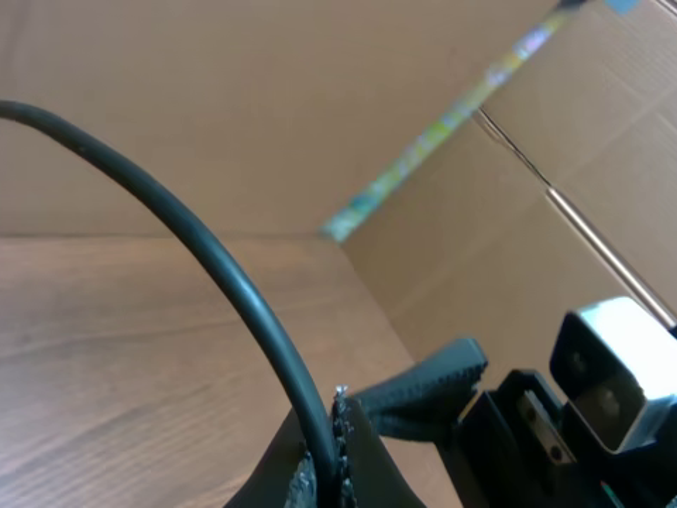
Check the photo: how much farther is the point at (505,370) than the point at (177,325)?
238 mm

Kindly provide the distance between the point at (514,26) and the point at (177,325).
735 mm

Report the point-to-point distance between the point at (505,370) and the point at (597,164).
408 mm

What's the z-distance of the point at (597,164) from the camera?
784 mm

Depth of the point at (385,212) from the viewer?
1033 mm

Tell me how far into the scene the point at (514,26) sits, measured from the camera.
784 mm

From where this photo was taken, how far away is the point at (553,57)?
821 mm

